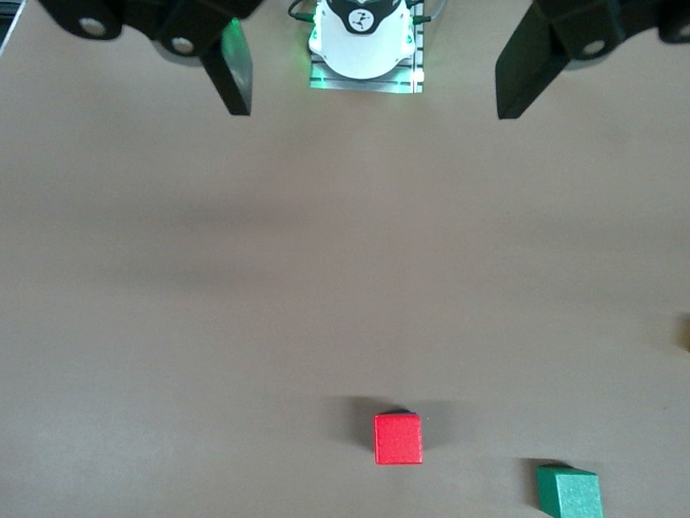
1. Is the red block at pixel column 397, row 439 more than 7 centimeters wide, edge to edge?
no
